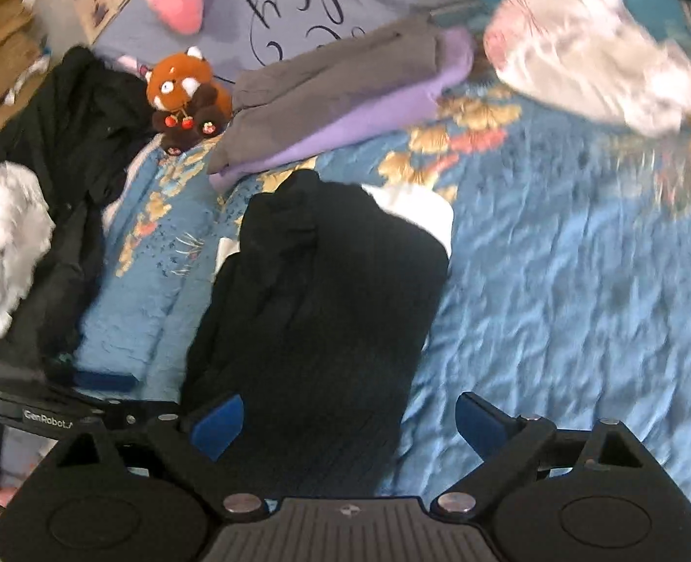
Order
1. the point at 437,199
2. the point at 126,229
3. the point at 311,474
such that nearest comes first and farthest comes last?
the point at 311,474 < the point at 437,199 < the point at 126,229

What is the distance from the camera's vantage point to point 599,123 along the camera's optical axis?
230 mm

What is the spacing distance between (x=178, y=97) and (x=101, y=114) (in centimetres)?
33.1

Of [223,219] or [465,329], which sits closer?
[465,329]

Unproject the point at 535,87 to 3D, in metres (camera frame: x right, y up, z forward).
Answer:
(0.176, 0.186, 0.272)

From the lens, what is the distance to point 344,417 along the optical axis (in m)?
0.190

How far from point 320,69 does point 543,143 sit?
276 mm

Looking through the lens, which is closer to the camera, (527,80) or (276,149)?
(527,80)

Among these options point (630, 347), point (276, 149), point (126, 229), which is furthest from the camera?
point (126, 229)

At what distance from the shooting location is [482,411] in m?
0.104

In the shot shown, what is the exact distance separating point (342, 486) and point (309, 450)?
0.093 feet

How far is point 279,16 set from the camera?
597mm

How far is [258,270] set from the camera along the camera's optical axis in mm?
259

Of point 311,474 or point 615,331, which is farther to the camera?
point 311,474

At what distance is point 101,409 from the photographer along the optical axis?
0.170 metres

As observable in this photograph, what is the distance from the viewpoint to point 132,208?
69.7cm

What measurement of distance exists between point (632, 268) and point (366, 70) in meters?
0.284

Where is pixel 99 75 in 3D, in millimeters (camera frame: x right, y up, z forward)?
(-702, 611, 741)

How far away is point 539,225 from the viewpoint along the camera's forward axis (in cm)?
21.0

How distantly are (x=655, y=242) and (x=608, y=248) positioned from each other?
1.39 inches

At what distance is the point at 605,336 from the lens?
15.6cm

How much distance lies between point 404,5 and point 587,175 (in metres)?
0.515

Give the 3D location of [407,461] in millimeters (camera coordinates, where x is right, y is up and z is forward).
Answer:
(33, -96, 175)
